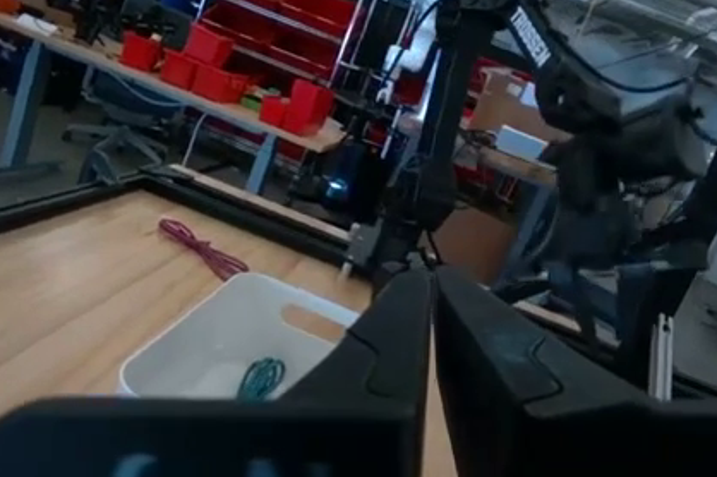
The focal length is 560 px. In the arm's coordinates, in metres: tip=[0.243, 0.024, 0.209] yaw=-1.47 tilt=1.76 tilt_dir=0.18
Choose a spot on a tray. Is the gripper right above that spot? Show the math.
Tray: at (203, 340)
Spot straight below the gripper: below the picture
Offset right in the picture ≈ -0.086 m
Offset up in the picture ≈ 0.282 m
Picture right, in the arm's axes = (cos(yaw), sin(yaw)) = (cos(-1.47), sin(-1.47)) = (0.101, -0.995)
Picture up, in the arm's axes = (-sin(yaw), cos(yaw)) = (0.995, 0.101)
Move = offset right × picture right + offset up × picture up = -0.086 × (0.101, -0.995) + 0.282 × (0.995, 0.101) = (0.272, 0.114) m
Goal = tip + move = (0.243, 0.024) + (0.272, 0.114) = (0.515, 0.138) m
Length of the move = √(0.272² + 0.114²) = 0.295 m
Lined up (within 0.02 m)? 0.295 ≥ 0.02, so no
